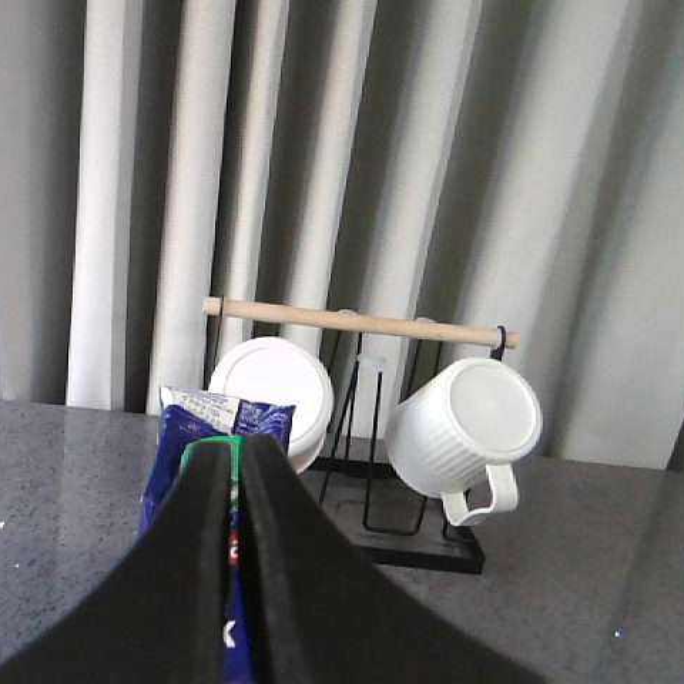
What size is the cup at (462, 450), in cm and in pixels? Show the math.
Real size: about 11.5 cm
Edge pixels: (413, 489), (535, 395)
Size in pixels = sqrt((535 - 413)^2 + (489 - 395)^2) = 154 px
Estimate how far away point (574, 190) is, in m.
0.65
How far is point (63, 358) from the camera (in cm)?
74.5
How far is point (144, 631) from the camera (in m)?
0.07
